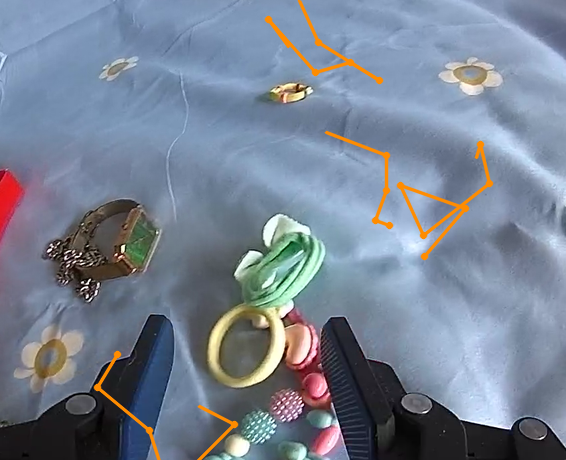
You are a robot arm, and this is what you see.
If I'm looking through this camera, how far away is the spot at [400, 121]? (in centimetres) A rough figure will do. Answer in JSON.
{"estimate_cm": 23}
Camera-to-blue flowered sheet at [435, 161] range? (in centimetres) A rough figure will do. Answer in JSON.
{"estimate_cm": 21}
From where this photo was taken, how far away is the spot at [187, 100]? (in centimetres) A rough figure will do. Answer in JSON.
{"estimate_cm": 31}
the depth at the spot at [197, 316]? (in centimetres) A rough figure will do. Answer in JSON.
{"estimate_cm": 20}
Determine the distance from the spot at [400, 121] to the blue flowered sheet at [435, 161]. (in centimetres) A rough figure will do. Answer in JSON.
{"estimate_cm": 4}
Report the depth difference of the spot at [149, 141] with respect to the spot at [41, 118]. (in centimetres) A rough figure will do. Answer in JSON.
{"estimate_cm": -9}
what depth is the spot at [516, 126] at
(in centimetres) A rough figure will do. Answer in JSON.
{"estimate_cm": 22}
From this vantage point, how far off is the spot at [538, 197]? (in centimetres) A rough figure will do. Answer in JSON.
{"estimate_cm": 18}
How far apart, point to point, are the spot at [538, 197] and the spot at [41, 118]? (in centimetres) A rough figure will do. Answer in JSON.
{"estimate_cm": 44}
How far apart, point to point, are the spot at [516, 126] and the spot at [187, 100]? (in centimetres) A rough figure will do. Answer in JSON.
{"estimate_cm": 24}
